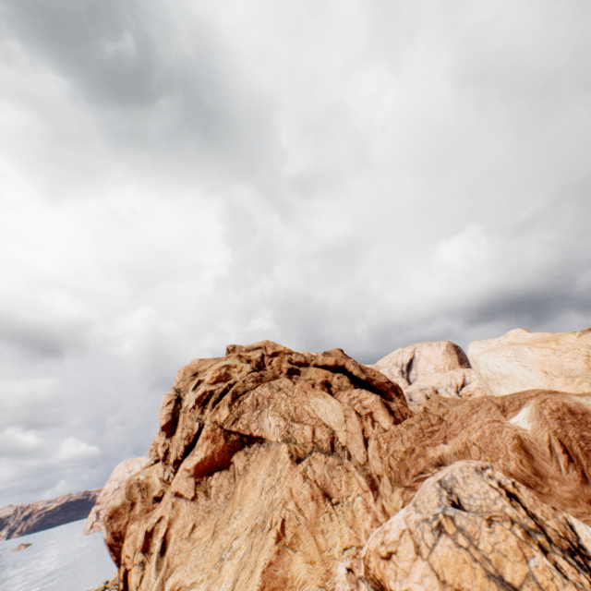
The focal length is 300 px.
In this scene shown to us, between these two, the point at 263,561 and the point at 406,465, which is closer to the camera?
the point at 263,561

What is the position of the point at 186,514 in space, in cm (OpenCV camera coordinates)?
(-852, 1707, 2300)

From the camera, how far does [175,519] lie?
22.7 metres

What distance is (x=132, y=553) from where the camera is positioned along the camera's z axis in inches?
968

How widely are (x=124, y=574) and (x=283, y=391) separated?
2006cm

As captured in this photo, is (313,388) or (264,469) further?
(313,388)

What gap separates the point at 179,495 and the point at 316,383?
17013 mm

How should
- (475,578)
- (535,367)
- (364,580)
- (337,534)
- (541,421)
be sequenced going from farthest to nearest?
(535,367), (337,534), (541,421), (364,580), (475,578)

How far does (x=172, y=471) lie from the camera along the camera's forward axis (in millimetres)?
27656

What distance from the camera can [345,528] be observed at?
20.4 meters

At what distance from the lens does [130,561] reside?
24.4 meters

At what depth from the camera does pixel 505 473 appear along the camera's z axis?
17922 mm

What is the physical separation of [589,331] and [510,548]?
8890 centimetres

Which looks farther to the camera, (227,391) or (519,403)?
(227,391)

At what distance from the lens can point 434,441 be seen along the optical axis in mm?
23016

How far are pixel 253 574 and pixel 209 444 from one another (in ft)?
33.3

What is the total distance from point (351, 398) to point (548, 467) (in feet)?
58.3

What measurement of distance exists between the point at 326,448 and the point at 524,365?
21.1 m

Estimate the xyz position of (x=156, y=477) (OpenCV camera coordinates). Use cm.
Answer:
(-1627, 2135, 3459)

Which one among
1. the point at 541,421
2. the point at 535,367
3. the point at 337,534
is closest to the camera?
the point at 541,421

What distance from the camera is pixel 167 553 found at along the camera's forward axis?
21094mm

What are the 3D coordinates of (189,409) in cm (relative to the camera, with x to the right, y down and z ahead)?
(-1020, 1101, 2852)

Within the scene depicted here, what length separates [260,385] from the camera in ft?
100
